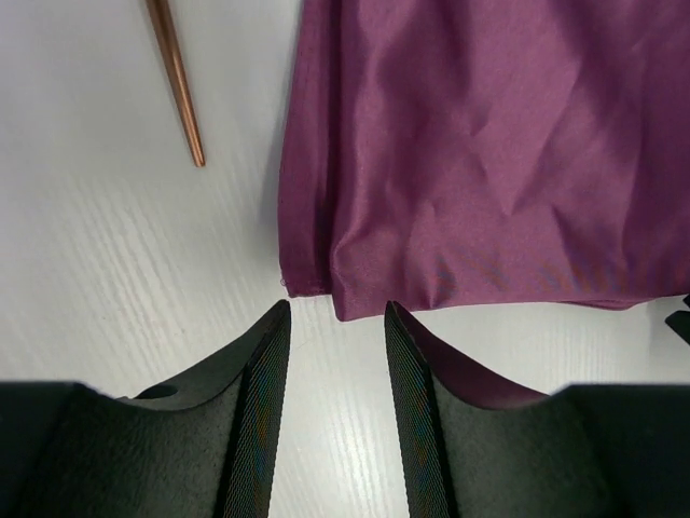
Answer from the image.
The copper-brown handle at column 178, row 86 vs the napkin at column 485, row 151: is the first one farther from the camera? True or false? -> false
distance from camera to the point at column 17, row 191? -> 0.152 m
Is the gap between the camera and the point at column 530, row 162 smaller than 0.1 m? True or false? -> false
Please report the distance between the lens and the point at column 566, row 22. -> 0.175 m
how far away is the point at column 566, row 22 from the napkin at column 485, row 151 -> 0.060 m
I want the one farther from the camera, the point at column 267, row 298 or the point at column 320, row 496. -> the point at column 320, row 496
